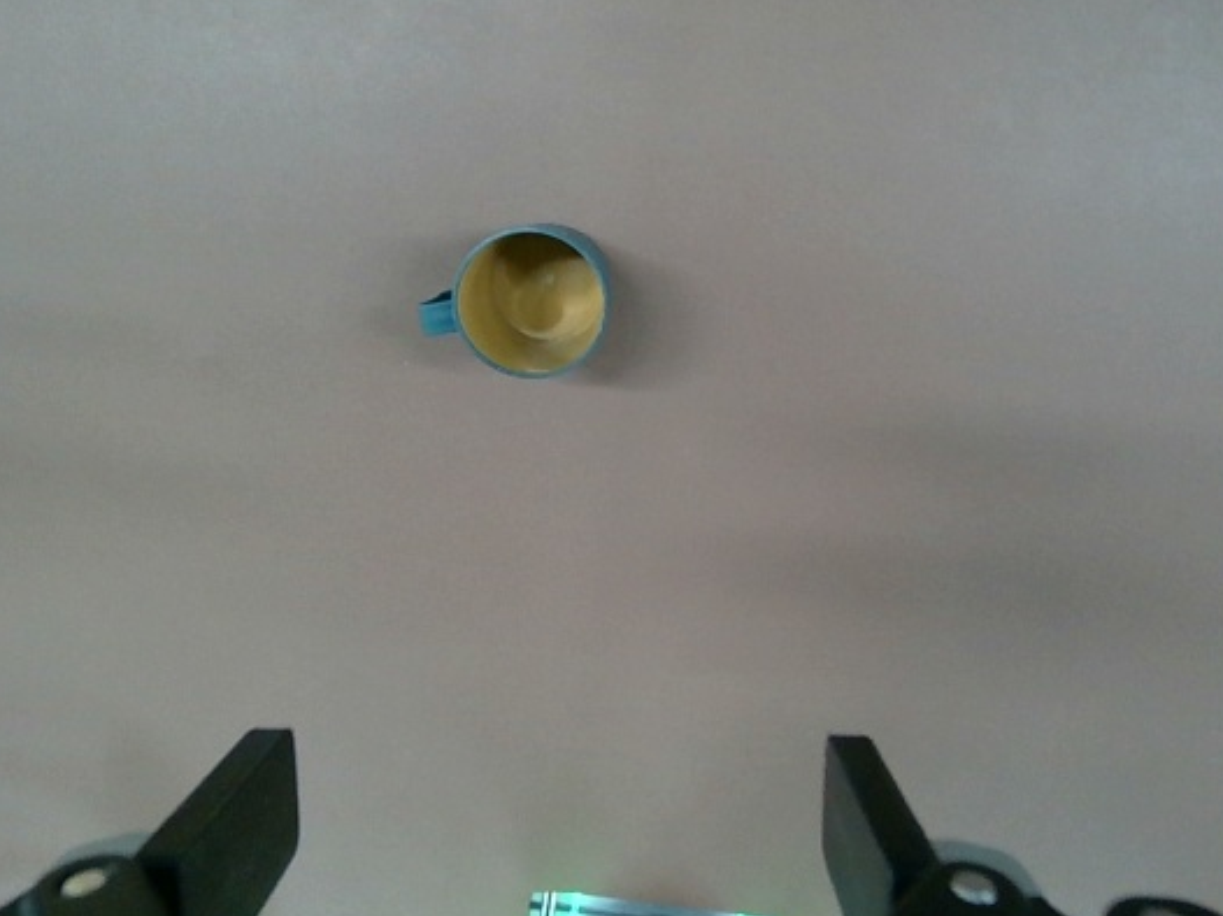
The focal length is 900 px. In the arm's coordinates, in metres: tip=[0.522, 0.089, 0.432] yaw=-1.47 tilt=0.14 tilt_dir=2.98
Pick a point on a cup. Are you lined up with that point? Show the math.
Cup: at (526, 301)
Where the gripper would land: (628, 354)
Error right in the picture ~ -0.065 m
Error up in the picture ~ 0.036 m
Picture right, in the arm's axes = (cos(yaw), sin(yaw)) = (cos(-1.47), sin(-1.47)) = (0.101, -0.995)
Picture up, in the arm's axes = (-sin(yaw), cos(yaw)) = (0.995, 0.101)
Move = error right * picture right + error up * picture up = -0.065 * (0.101, -0.995) + 0.036 * (0.995, 0.101) = (0.029, 0.068) m
New position = tip + move = (0.522, 0.089) + (0.029, 0.068) = (0.551, 0.157) m
Distance to move = sqrt(0.029**2 + 0.068**2) = 0.074 m
Lined up (within 0.02 m)? 0.074 >= 0.02, so no
